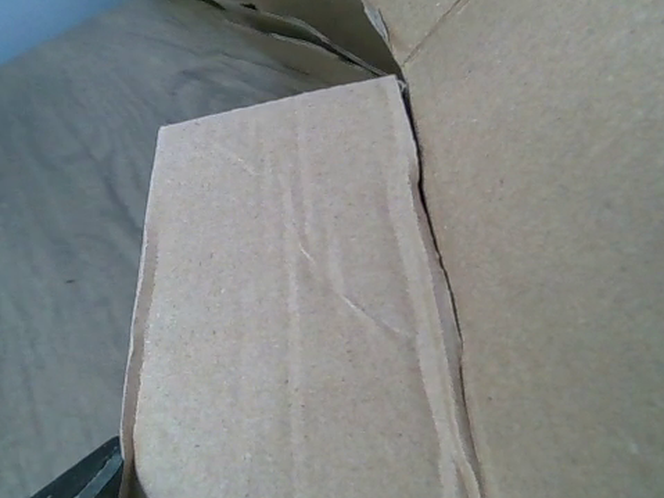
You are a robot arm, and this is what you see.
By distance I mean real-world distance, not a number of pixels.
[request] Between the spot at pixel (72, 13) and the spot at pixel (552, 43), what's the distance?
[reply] 644 millimeters
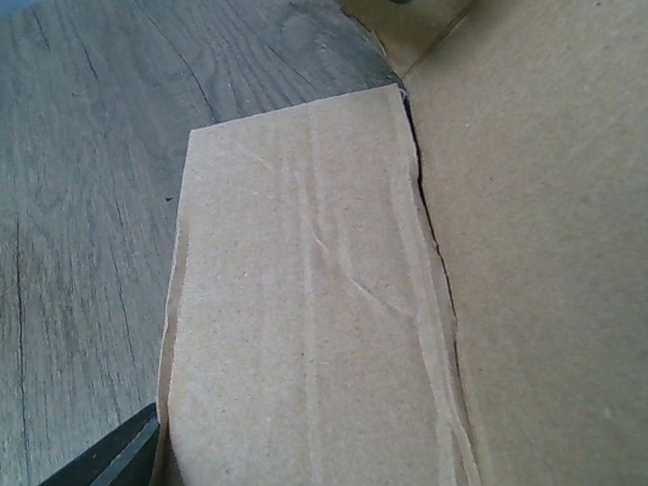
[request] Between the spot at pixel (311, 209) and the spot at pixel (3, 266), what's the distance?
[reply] 237 millimeters
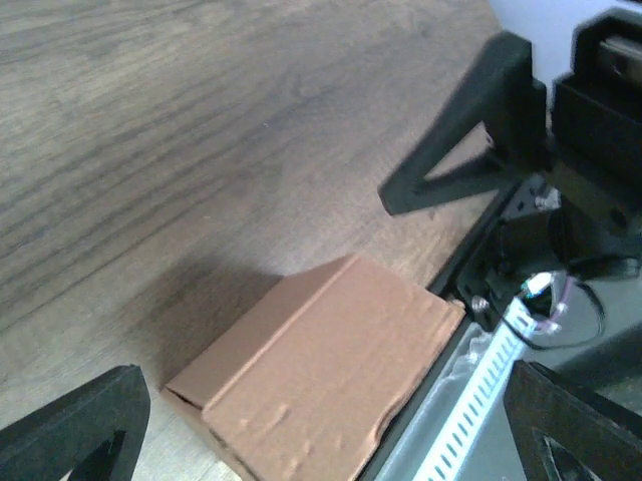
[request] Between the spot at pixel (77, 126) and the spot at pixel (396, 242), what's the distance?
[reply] 255 millimeters
